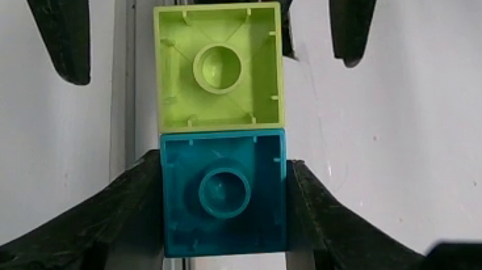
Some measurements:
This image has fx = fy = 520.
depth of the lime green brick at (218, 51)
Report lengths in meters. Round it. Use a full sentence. The z-distance from the camera to the lime green brick at (218, 51) is 0.13 meters.
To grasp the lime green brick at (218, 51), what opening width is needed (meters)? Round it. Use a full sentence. From the image, the width of the lime green brick at (218, 51) is estimated at 0.03 meters.
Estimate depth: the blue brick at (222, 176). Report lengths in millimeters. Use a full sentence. The distance between the lens and the blue brick at (222, 176) is 134 millimeters.
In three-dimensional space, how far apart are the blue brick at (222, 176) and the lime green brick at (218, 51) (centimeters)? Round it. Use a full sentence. Going straight from the blue brick at (222, 176) to the lime green brick at (218, 51) covers 3 centimeters.
